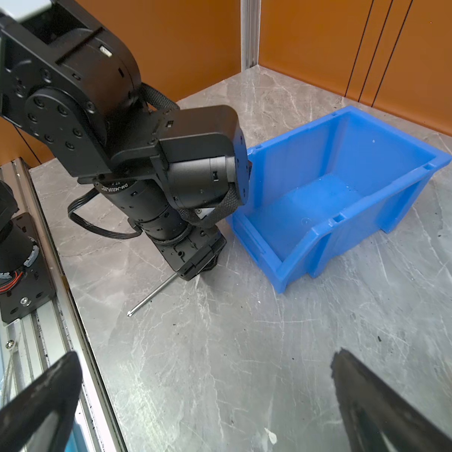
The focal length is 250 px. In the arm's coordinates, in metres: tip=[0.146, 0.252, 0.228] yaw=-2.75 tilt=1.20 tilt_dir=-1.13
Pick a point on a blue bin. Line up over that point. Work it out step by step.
Blue bin: pixel (323, 203)
Going straight down, the gripper lands at: (230, 424)
Offset right in the image: about 0.174 m
Offset up in the image: about 0.269 m
Image right, in the arm's axes = (cos(yaw), sin(yaw)) = (cos(-2.75), sin(-2.75)) = (-0.924, -0.382)
Image up, in the arm's axes = (-sin(yaw), cos(yaw)) = (0.382, -0.924)
Move = offset right * image right + offset up * image up = 0.174 * (-0.924, -0.382) + 0.269 * (0.382, -0.924) = (-0.058, -0.315) m
Target = tip + move = (0.146, 0.252) + (-0.058, -0.315) = (0.088, -0.063) m
Distance to move = sqrt((-0.058)^2 + (-0.315)^2) = 0.320 m
Lined up already (within 0.02 m)? 0.320 >= 0.02, so no
